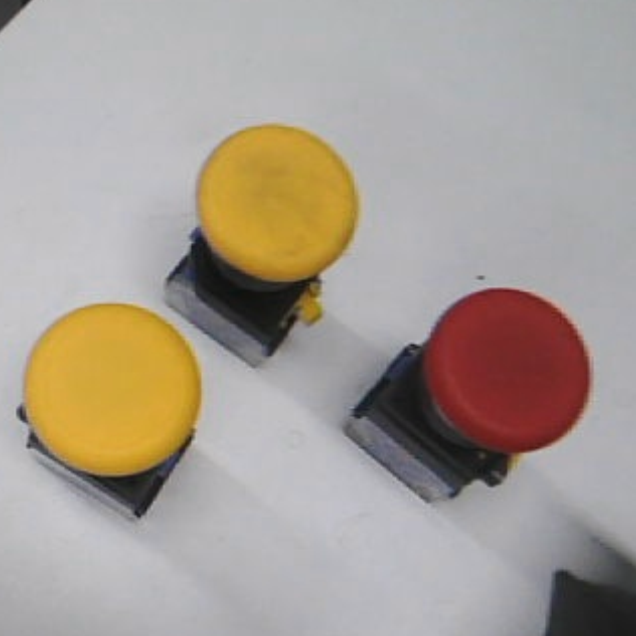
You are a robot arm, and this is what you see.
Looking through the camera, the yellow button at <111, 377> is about 21.5 centimeters away.
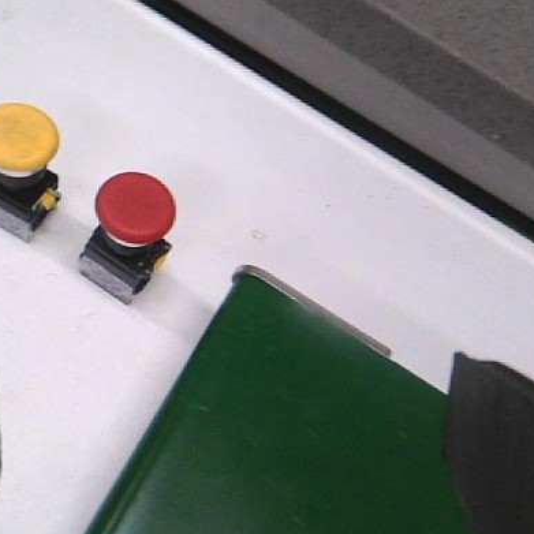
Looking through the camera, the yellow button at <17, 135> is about 31.8 centimeters away.
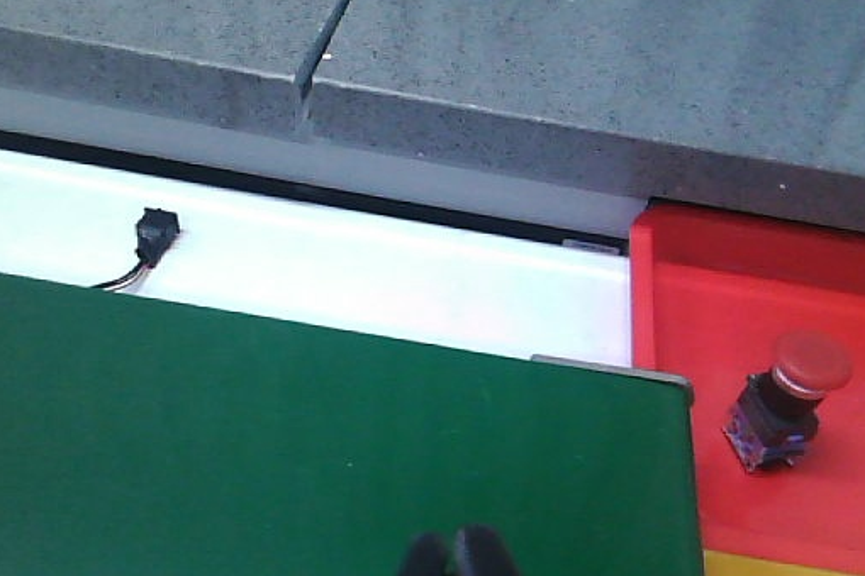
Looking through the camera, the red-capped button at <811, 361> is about 39.0 centimeters away.
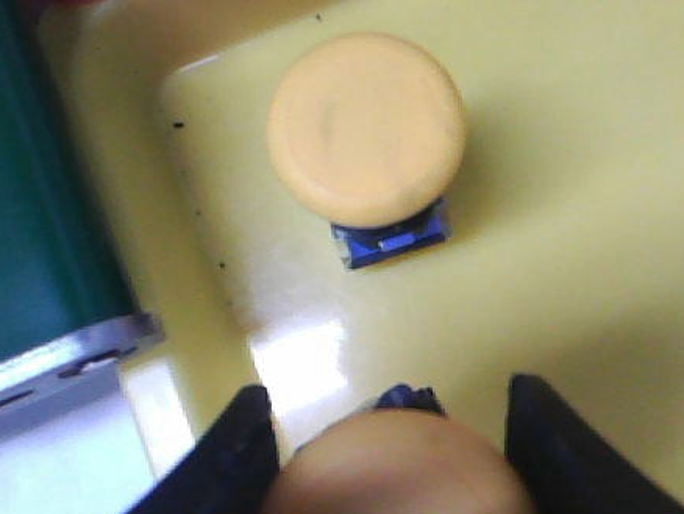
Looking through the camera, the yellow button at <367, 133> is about 13.8 centimeters away.
